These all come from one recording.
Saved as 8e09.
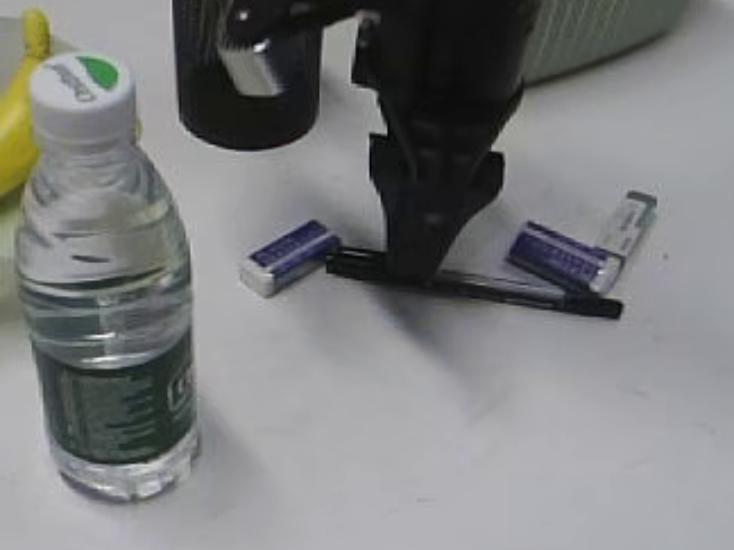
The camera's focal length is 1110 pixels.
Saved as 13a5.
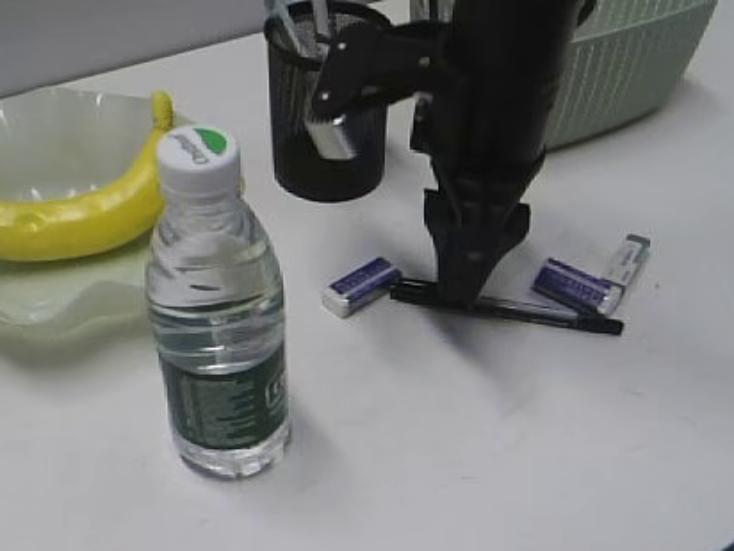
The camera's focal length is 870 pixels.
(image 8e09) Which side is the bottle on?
left
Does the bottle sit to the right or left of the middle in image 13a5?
left
